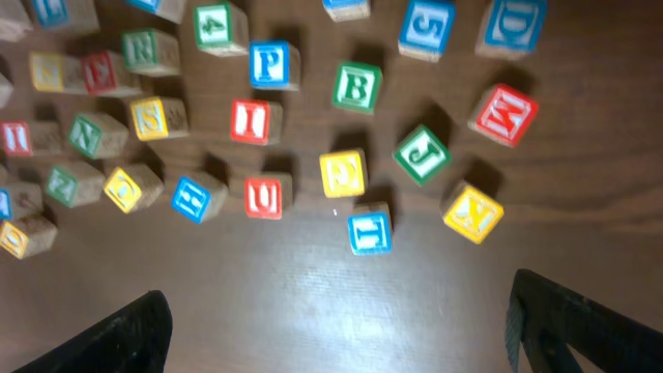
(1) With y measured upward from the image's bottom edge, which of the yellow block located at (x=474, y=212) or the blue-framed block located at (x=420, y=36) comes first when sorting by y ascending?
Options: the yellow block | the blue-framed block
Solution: the yellow block
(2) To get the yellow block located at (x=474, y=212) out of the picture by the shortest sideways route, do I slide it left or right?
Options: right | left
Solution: right
